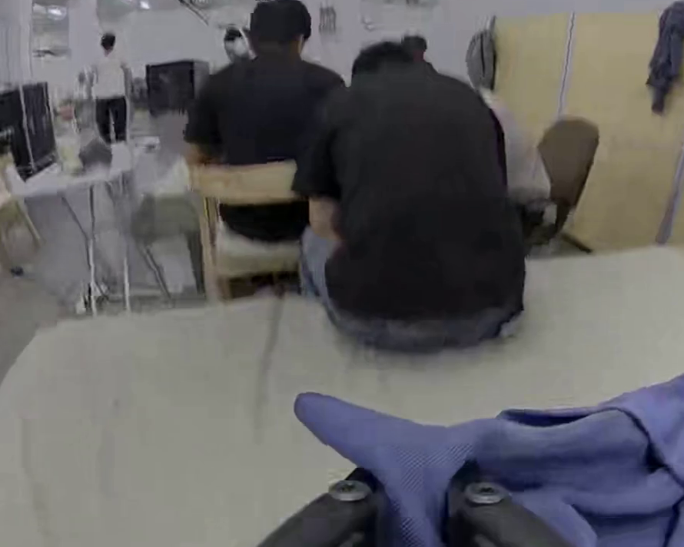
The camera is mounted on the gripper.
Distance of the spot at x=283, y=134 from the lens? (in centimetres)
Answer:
116.3 cm
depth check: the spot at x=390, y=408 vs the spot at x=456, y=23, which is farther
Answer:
The spot at x=456, y=23
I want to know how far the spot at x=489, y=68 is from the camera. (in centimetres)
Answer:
287.8 cm
